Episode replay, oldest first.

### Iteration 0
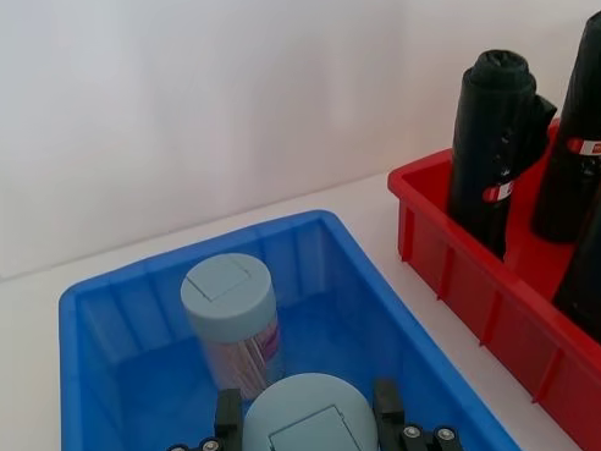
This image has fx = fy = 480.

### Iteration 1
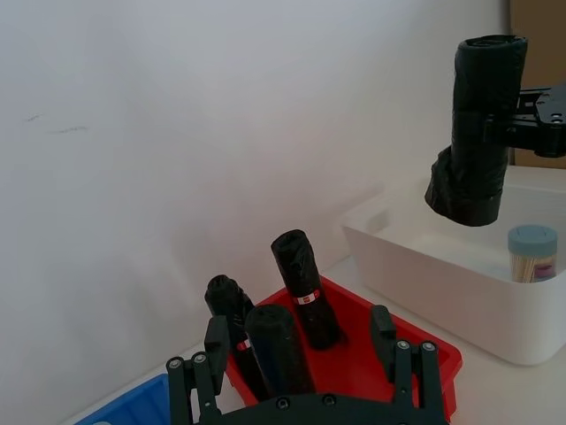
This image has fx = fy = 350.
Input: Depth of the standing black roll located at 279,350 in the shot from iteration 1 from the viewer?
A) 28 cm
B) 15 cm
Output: A)
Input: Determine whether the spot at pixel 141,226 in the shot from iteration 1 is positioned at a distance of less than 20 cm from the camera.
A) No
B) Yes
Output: A)
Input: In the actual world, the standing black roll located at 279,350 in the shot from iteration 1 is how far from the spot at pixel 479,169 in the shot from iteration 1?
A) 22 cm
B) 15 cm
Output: A)
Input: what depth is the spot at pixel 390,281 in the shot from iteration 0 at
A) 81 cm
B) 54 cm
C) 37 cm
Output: C)
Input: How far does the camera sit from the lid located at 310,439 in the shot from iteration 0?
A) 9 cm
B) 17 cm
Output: B)
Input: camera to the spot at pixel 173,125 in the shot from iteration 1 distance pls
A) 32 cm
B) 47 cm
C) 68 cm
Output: B)
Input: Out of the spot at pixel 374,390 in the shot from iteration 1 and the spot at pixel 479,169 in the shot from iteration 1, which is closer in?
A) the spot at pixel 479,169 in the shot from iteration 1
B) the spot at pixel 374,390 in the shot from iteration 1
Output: A)
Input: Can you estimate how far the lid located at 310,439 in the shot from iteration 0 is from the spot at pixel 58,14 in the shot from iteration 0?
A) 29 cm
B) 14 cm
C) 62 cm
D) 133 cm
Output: A)
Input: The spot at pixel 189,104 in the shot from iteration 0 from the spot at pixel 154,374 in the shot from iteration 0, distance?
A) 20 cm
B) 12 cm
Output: A)
